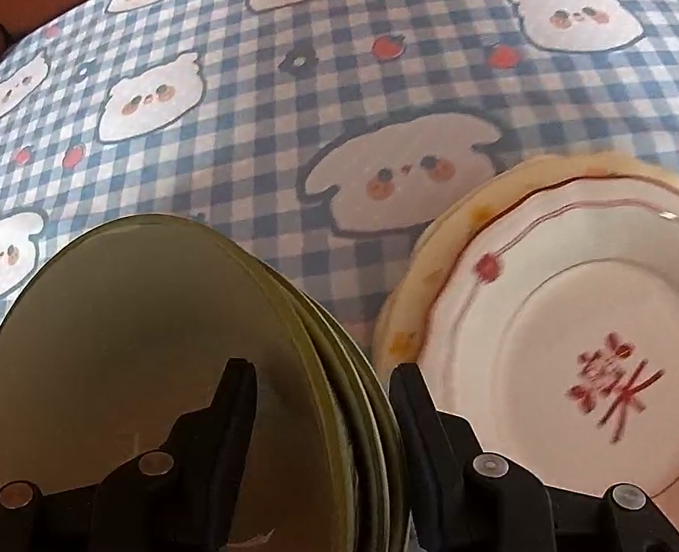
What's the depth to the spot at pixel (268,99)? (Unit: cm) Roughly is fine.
That's 31 cm.
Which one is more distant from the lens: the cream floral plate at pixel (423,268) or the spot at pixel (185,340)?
It's the cream floral plate at pixel (423,268).
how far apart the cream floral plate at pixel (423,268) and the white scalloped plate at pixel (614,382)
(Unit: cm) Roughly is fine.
Roughly 10 cm.
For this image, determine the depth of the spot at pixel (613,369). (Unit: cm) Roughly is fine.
I'd estimate 18 cm.
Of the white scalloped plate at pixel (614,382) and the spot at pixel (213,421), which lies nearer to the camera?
The spot at pixel (213,421) is closer to the camera.
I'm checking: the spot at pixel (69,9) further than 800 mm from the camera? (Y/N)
N
